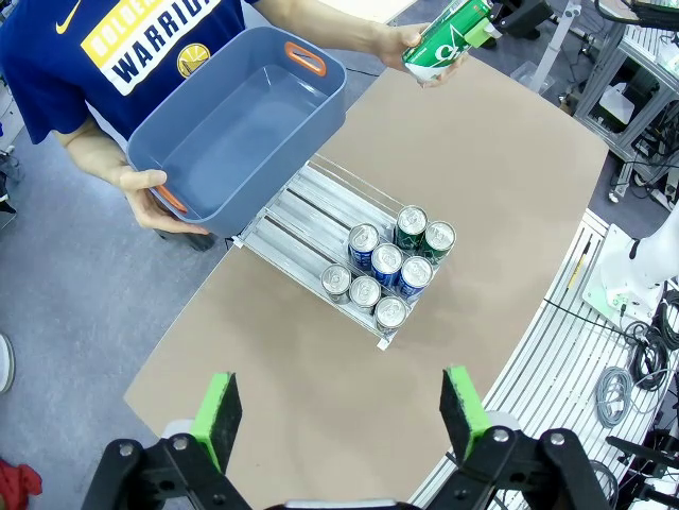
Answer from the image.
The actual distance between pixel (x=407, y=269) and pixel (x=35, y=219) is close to 96.7 inches.
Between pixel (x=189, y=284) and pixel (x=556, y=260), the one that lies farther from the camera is pixel (x=189, y=284).
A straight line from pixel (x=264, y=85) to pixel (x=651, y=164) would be 78.2 inches long.
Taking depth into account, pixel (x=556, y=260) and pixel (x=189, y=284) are 60.8 inches apart.
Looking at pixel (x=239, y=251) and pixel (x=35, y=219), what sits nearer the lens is pixel (x=239, y=251).
